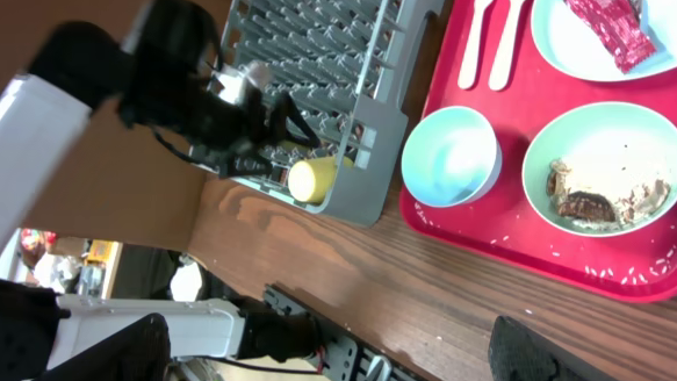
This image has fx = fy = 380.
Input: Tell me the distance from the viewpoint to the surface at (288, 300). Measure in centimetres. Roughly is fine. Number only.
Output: 61
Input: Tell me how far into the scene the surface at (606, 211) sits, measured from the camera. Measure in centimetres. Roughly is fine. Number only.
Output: 34
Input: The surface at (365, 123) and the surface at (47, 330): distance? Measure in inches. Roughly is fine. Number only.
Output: 16
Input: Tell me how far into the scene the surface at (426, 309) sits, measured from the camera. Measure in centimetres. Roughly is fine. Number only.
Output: 47
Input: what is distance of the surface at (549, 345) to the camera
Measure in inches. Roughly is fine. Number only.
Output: 3
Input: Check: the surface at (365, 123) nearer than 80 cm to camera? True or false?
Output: True
